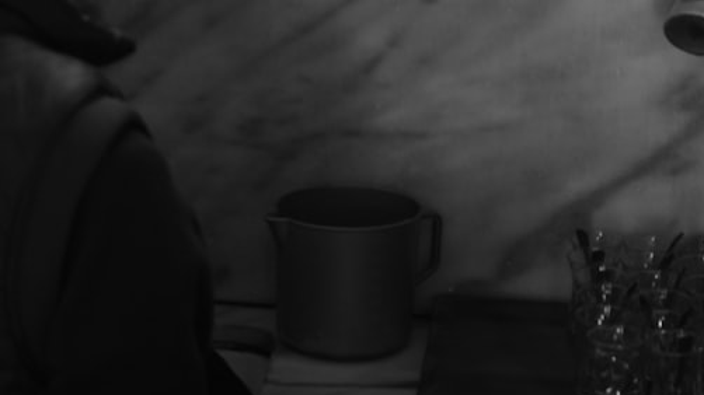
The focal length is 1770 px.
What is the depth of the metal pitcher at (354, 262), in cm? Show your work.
Edges: (354, 186), (354, 361)
Real size ≈ 21.6 cm
Size in pixels = 361 - 186 = 175 px
Depth = focal length * real size / size in pixels = 1770 * 21.6 / 175 = 218.5 cm
